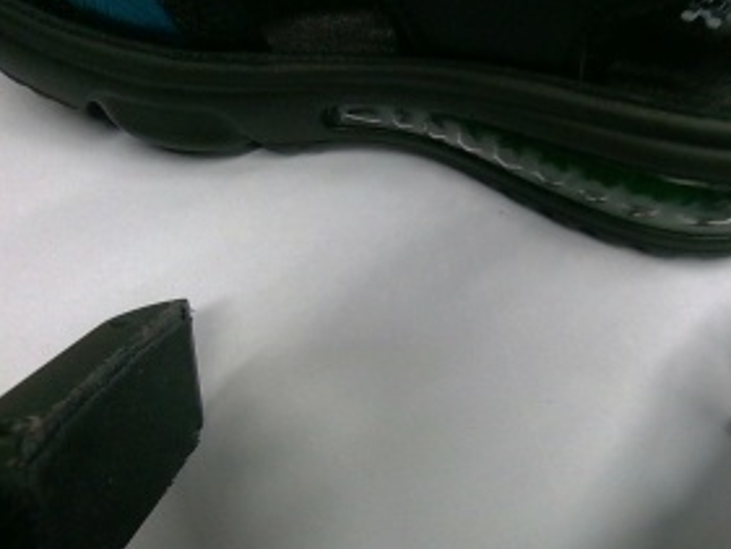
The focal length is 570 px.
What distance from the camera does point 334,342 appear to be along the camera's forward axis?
0.109 m

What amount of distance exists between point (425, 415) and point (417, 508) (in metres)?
0.016

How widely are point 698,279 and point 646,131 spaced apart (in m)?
0.037

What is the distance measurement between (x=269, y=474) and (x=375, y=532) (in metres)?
0.021

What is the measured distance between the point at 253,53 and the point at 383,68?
0.024 meters

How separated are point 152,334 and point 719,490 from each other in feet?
0.310

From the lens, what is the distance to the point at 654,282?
10.9 cm

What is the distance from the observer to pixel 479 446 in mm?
98

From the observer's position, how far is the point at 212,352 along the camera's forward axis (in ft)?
0.365

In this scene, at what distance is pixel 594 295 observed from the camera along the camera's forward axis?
10.9cm

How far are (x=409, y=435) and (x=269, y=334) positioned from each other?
33mm

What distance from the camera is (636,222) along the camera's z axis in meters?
0.103

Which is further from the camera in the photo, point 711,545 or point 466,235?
point 466,235

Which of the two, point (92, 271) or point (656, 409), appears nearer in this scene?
point (656, 409)

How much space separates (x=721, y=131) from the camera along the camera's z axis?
8.6 cm

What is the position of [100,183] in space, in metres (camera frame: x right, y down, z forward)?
(-0.058, -0.020, 0.132)

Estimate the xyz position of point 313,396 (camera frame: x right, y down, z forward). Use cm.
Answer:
(-0.9, 2.2, 10.5)

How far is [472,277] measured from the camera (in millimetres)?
113

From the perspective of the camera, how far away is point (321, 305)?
0.113 metres

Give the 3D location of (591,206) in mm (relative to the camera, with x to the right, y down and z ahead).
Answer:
(44, -13, 106)
